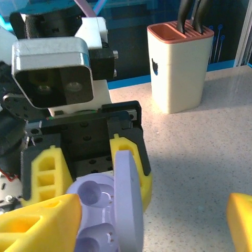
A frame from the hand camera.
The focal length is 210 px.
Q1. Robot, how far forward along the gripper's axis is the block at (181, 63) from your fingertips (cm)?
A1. 42.5

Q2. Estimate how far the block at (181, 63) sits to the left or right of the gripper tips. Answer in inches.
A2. right: 2.7

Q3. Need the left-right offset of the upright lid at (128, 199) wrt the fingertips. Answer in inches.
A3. left: 0.5

